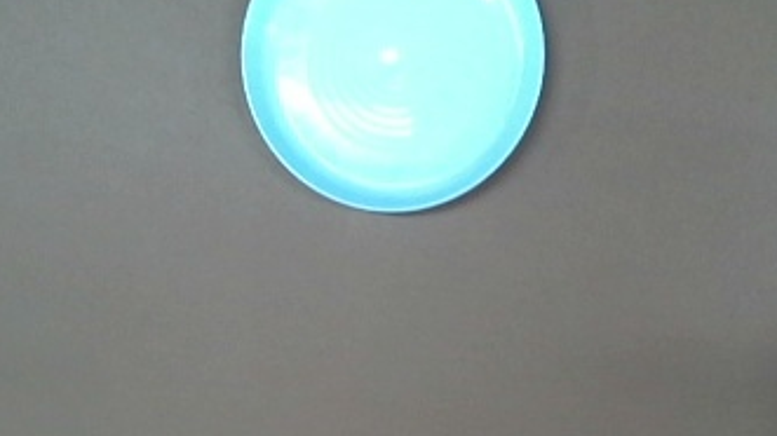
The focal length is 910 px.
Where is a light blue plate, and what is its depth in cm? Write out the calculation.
Position in the image: (393, 50)
Edge pixels: (242, 55), (543, 55)
Apparent span = 543 - 242 = 301 px
Actual span ≈ 18.3 cm
Depth = focal length · actual span / apparent span = 910 · 18.3 / 301 = 55.3 cm
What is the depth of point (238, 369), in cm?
60.3
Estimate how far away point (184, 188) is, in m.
0.587
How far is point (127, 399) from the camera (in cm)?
61.1
